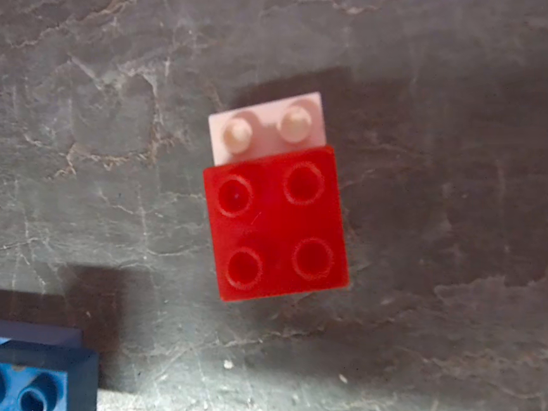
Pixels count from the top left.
Tell me the distance from the viewpoint to the spot at pixel 230,263. Its depth is about 101 mm.
What's the z-distance of the spot at pixel 484,101 from the camera? I'd say 141 mm.
Determine whether the spot at pixel 238,283 or the spot at pixel 511,87 is closer to the camera. The spot at pixel 238,283, by the look of it.
distance from camera to the spot at pixel 382,36? Its depth is about 143 mm.
Please tell me the depth of the spot at pixel 52,216 as seen from the camera. Around 147 mm.
